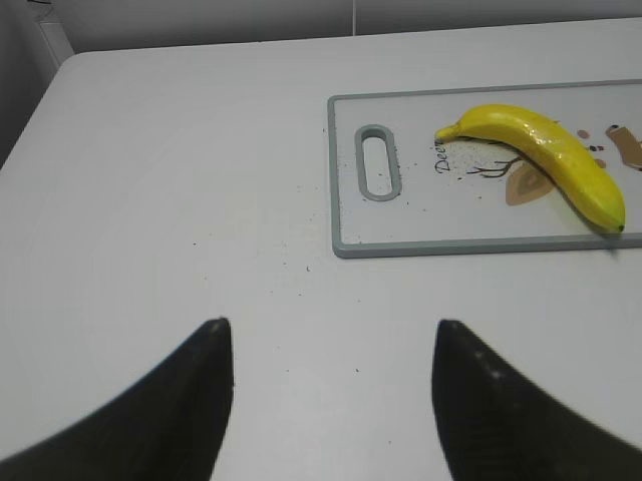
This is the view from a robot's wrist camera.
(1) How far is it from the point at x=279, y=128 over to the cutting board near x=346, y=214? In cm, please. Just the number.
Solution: 14.9
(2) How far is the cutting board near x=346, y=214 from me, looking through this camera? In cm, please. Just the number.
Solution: 44.2
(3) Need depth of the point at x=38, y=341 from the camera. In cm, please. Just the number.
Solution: 38.1
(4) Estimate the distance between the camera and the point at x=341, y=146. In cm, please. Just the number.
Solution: 50.3
